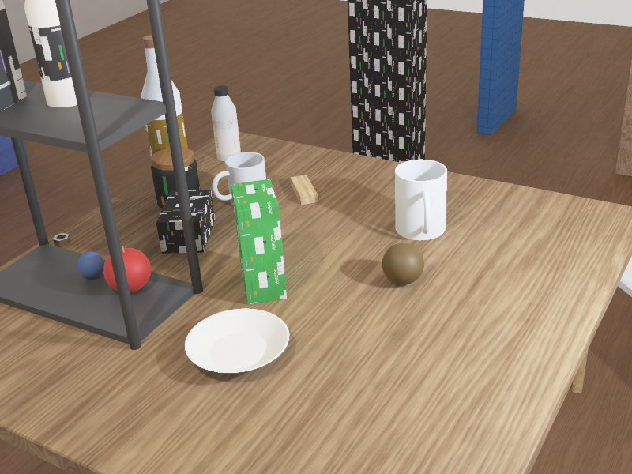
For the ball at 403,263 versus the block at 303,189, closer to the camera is the ball.
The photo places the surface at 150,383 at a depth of 1.1 meters.
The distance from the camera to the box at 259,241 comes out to 1.2 meters.
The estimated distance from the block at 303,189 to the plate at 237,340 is 0.5 meters.
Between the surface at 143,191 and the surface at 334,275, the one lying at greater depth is the surface at 143,191.
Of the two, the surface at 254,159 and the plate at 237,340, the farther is the surface at 254,159.
